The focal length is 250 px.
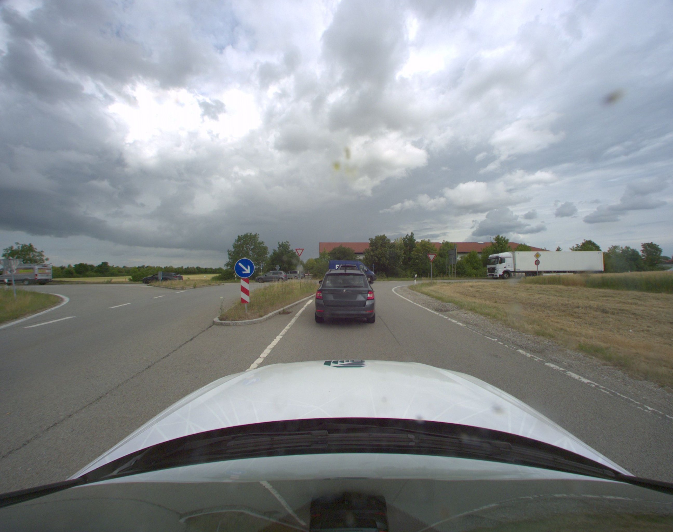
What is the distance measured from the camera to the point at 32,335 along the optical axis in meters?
6.20

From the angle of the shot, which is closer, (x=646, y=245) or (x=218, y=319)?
(x=218, y=319)

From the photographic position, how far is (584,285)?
18249mm

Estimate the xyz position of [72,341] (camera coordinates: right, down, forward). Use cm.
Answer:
(-585, 166, 548)

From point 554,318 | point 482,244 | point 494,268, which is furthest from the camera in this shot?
point 482,244

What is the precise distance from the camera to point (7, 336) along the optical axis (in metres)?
6.27

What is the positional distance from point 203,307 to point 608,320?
44.7 ft

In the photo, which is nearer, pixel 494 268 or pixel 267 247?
pixel 494 268

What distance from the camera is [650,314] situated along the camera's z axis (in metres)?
8.37

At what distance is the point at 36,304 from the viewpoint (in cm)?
1186

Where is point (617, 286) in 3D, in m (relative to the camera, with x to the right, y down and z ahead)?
(18.28, 1.42, 16.66)

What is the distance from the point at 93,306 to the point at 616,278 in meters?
30.7

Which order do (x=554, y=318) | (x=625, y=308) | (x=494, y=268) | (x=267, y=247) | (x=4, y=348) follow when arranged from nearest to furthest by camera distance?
(x=4, y=348) < (x=554, y=318) < (x=625, y=308) < (x=494, y=268) < (x=267, y=247)

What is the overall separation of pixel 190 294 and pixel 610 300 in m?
22.1

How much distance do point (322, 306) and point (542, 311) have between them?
823cm

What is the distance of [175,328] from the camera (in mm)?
6411

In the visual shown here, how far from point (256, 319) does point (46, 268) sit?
43.2m

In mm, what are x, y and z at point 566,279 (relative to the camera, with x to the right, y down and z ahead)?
(17874, 1211, 20005)

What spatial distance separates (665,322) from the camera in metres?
7.21

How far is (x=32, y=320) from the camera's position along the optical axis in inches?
323

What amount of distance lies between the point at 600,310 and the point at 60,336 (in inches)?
647

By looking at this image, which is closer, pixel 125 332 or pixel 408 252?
pixel 125 332

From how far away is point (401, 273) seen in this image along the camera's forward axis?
49701 mm
